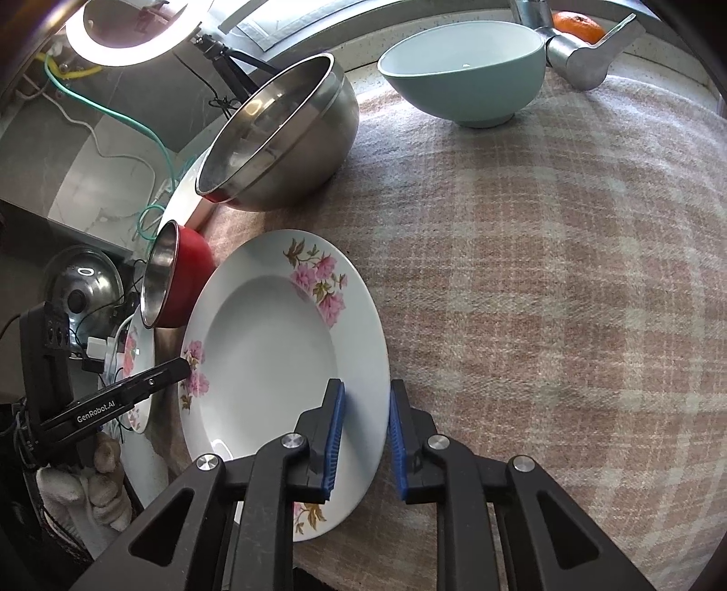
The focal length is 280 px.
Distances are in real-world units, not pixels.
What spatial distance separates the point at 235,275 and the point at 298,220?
0.210ft

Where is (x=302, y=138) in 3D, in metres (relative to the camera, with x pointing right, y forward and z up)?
(-0.036, 0.134, 0.101)

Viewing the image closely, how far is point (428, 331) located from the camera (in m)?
0.141

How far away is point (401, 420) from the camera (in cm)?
8.9

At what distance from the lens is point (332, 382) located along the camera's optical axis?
116 mm

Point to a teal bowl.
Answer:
[464,68]

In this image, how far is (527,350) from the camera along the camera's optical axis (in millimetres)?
113

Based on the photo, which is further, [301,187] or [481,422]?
[301,187]

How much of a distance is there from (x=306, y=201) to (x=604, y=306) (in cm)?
21.0

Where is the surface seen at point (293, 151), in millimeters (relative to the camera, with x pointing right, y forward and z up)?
(-41, 138, 95)

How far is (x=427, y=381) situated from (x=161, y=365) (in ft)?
0.678

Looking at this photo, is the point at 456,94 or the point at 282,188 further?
the point at 282,188

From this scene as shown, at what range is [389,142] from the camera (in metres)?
0.181

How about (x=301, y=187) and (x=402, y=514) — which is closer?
(x=402, y=514)

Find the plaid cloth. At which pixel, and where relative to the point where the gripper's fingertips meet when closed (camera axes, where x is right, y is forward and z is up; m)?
[545,273], offset (0.086, -0.015, 0.057)

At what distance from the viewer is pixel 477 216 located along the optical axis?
13.8cm

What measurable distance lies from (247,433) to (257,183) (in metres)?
0.166

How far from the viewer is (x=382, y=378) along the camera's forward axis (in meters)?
0.114

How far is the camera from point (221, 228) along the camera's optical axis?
0.273 m
